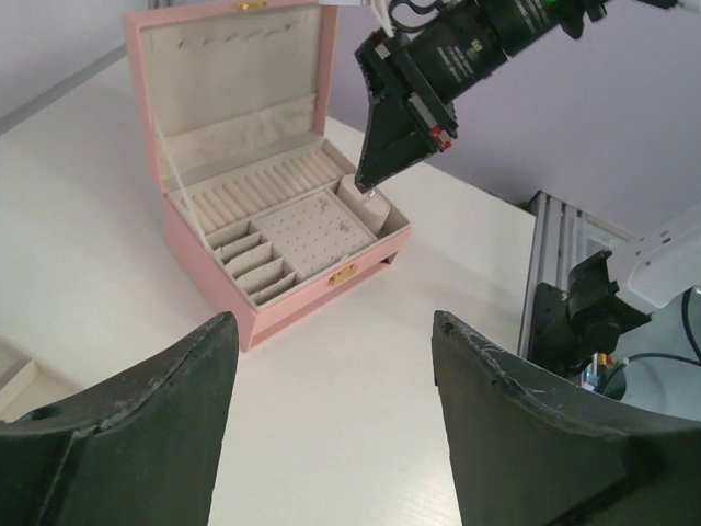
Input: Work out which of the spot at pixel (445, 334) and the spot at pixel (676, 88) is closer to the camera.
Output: The spot at pixel (445, 334).
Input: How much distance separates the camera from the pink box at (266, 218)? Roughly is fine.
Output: 20 inches.
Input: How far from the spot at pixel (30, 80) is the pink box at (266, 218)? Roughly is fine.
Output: 16 inches.
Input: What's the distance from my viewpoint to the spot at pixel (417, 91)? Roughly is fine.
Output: 14 inches.
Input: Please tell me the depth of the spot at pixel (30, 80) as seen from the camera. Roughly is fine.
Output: 24 inches.
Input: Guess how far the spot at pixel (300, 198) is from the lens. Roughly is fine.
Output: 21 inches.
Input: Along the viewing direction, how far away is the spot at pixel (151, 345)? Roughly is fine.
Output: 18 inches.
